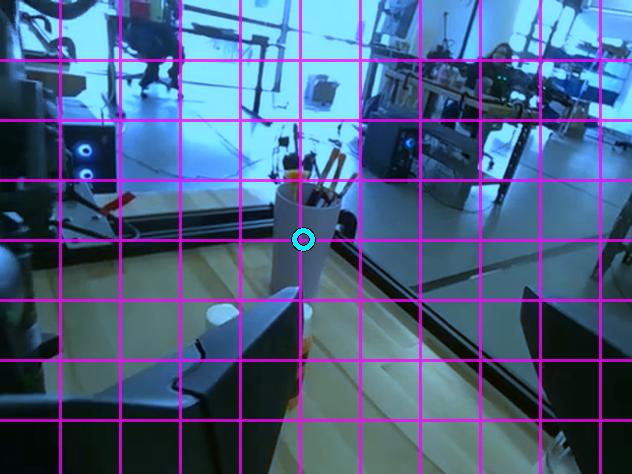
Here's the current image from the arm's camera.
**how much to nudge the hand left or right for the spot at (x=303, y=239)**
Should be 0.099 metres left.

